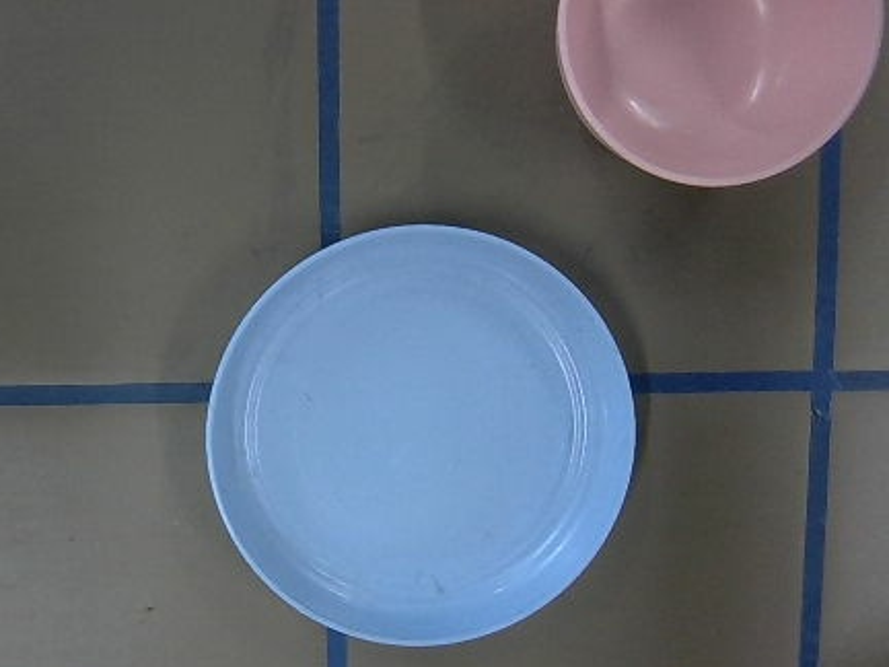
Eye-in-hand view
Input: Estimate the blue plate's real width, not how big it looks in the image.
A. 10.8 centimeters B. 20.5 centimeters C. 5.7 centimeters D. 39.1 centimeters
Output: B
Input: How far off is the blue plate from whoever took this picture?
A. 47.0 centimeters B. 81.9 centimeters
Output: A
